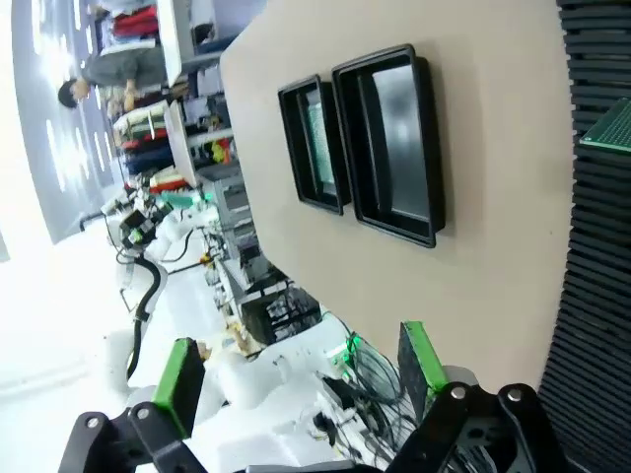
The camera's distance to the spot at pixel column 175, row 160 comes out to 9.1 ft.
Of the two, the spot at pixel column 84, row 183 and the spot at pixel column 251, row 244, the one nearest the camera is the spot at pixel column 251, row 244.
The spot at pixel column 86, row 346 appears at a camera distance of 12.0 ft.
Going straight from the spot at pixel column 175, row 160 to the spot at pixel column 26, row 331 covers 9.7 ft.
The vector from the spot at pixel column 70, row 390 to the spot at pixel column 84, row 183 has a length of 11.0 ft.
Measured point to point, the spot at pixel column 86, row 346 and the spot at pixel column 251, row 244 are 9.5 ft apart.
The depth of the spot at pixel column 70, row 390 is 11.3 ft.
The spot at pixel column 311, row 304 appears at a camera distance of 11.5 ft.
